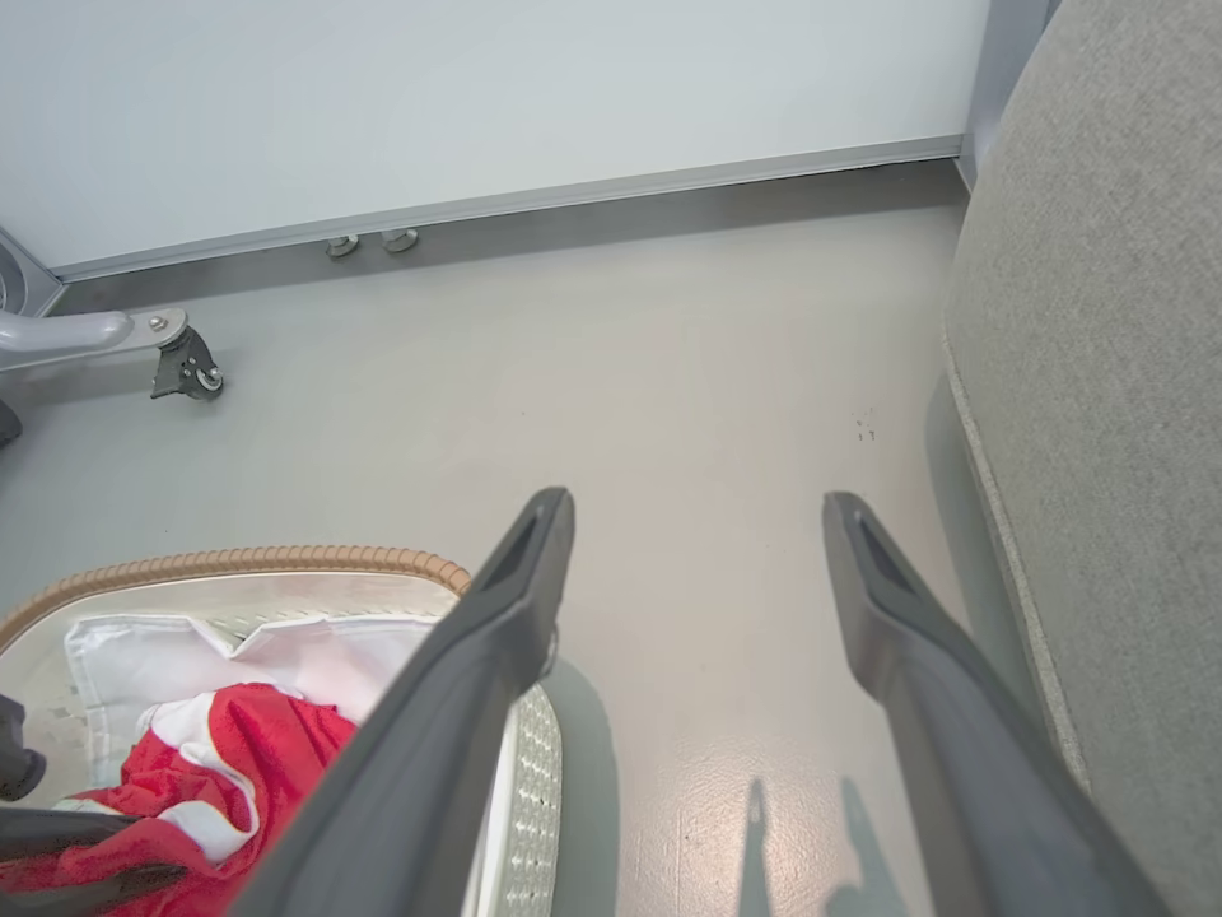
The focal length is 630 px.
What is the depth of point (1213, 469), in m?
0.150
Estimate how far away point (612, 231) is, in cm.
64.4
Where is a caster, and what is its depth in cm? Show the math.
Location: (191, 373)
Endpoints: (186, 394), (190, 327)
Apparent size = √((190 − 186)² + (394 − 327)²) = 67 px
Real size ≈ 6.3 cm
Distance from the camera = focal length × real size / apparent size = 630 × 6.3 / 67 = 59.2 cm
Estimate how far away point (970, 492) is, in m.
0.420
